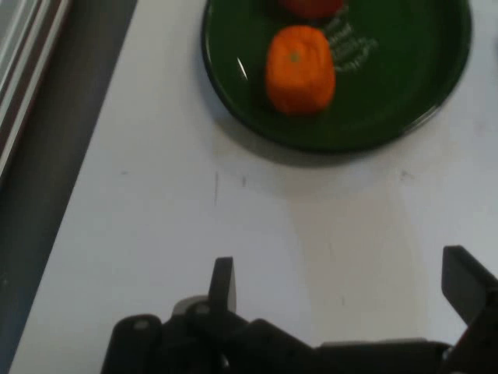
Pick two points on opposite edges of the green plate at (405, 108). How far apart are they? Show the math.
Physical size ≈ 20.0 cm
Edges: (208, 76), (460, 76)
Size in pixels = 460 - 208 = 252 px
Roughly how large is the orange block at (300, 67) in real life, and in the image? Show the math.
Physical size ≈ 7.1 cm
Edges: (300, 25), (300, 114)
Size in pixels = 114 - 25 = 89 px
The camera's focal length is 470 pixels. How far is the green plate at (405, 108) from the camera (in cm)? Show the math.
Depth = focal length * physical size / size in pixels = 470 * 20.0 / 252 = 37.3 cm
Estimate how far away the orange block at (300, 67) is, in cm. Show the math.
Depth = focal length * physical size / size in pixels = 470 * 7.1 / 89 = 37.5 cm
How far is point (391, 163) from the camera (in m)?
0.385
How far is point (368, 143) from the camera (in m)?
0.372
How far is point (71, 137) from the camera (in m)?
0.440
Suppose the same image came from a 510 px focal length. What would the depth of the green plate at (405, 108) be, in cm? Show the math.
Depth = focal length * physical size / size in pixels = 510 * 20.0 / 252 = 40.5 cm
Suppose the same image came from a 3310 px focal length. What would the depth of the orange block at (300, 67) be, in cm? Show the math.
Depth = focal length * physical size / size in pixels = 3310 * 7.1 / 89 = 264.1 cm
